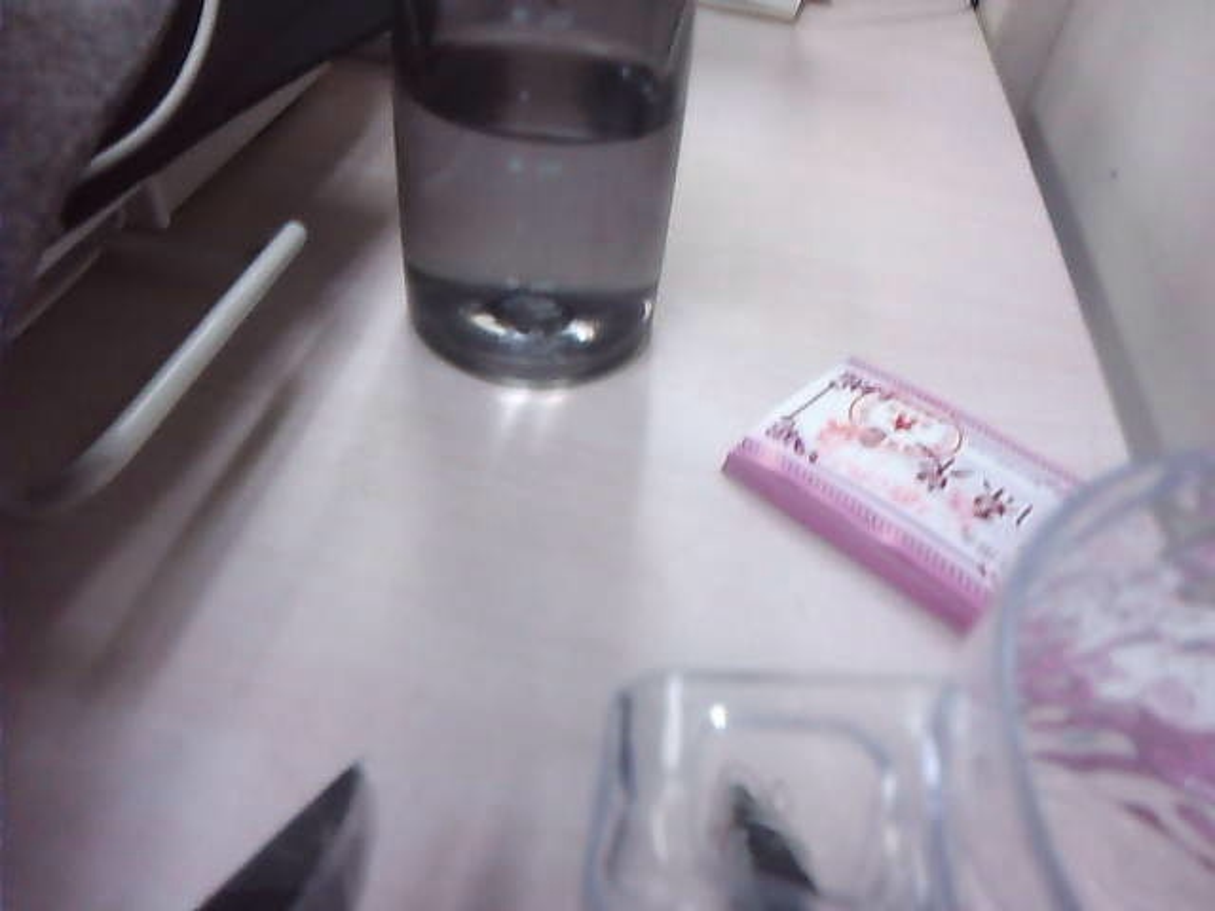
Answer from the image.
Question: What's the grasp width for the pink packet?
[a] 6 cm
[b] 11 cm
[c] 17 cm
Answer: a

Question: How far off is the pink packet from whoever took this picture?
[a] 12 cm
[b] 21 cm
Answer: b

